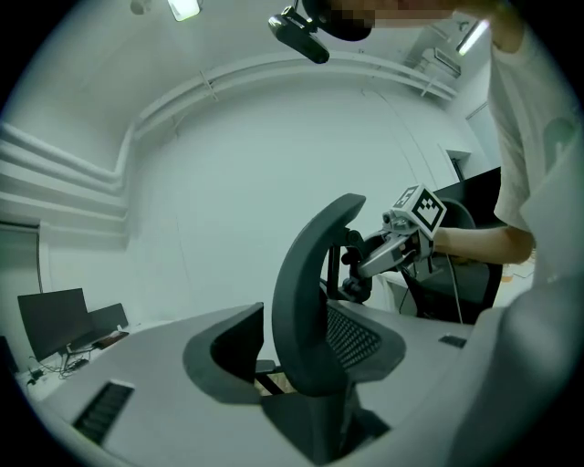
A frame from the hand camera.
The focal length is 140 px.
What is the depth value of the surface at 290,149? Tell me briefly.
Somewhere near 44.6 inches.

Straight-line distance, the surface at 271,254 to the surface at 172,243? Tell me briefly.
It's about 38.8 inches.

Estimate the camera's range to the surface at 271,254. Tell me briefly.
Somewhere near 41.6 inches.

